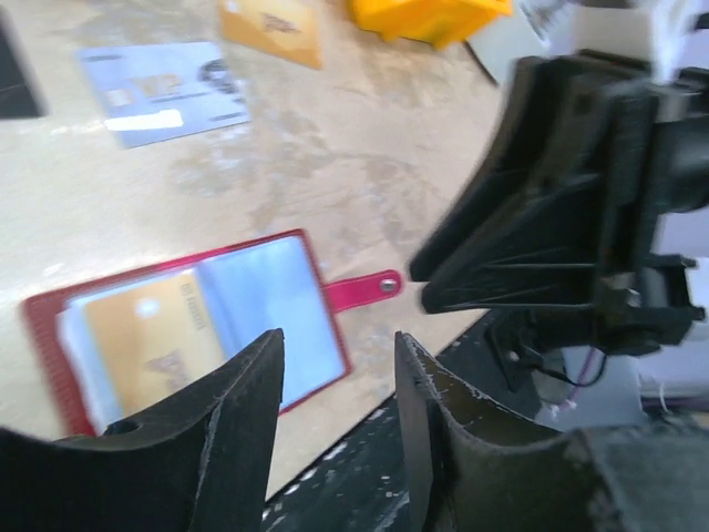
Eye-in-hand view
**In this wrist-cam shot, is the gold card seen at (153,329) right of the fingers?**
Nope.

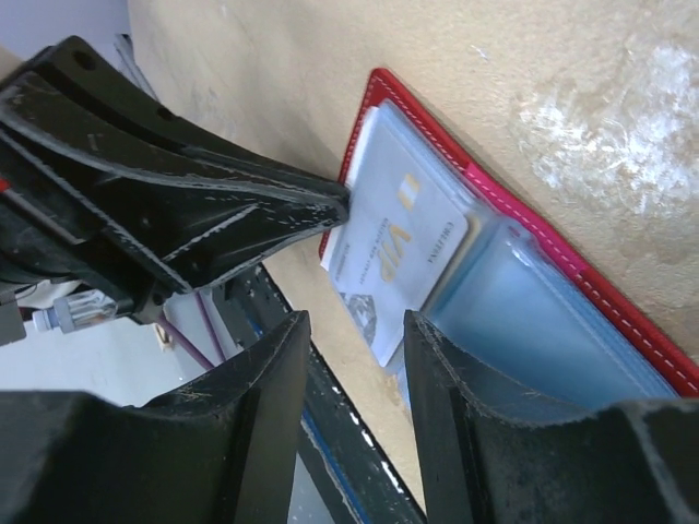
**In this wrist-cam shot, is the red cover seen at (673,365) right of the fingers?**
Yep.

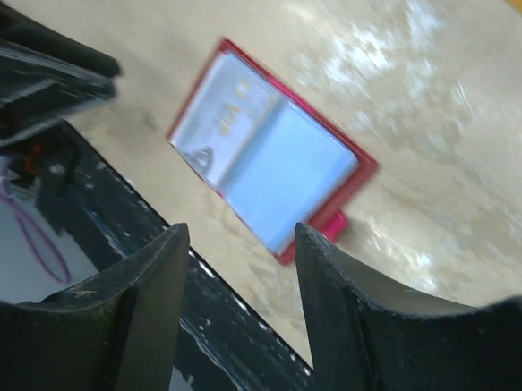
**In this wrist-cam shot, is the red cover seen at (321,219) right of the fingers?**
Yep.

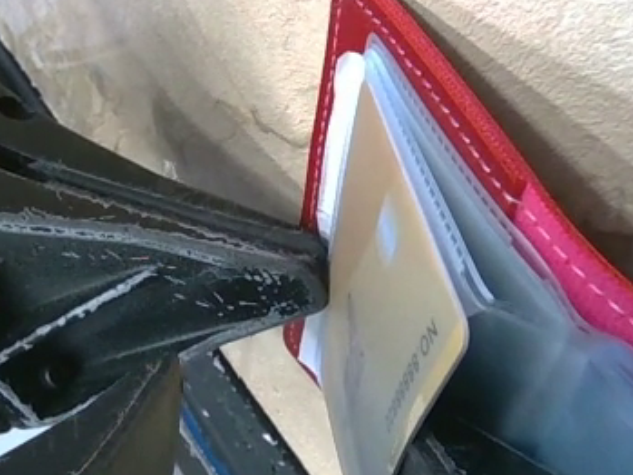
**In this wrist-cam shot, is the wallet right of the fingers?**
Yep.

